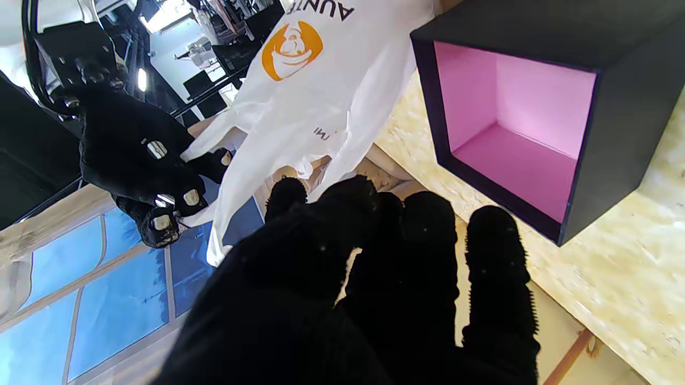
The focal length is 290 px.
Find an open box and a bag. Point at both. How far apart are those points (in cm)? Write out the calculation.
Open box: pixel (514, 138), depth ≈ 27.1 cm
Bag: pixel (321, 96), depth ≈ 22.4 cm
Offset across the image ≈ 17.8 cm
Depth offset = 27.1 − 22.4 = 4.7 cm
Straight-line distance = √(offset across the image² + depth offset²) = √(17.8² + 4.7²) = 18.4 cm
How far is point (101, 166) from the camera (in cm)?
22.6
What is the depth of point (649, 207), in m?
0.20
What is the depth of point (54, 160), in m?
3.15
